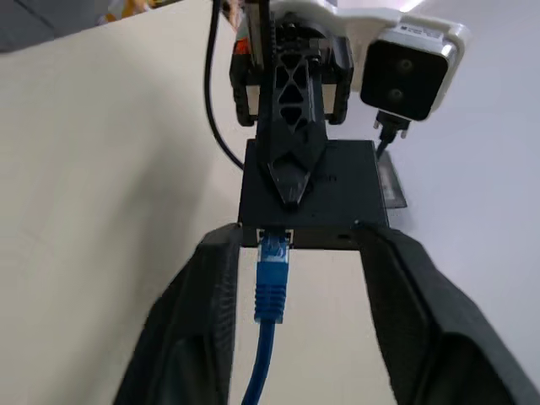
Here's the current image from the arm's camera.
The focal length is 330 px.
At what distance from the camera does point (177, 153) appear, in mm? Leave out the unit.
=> 307
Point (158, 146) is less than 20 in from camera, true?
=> Yes.
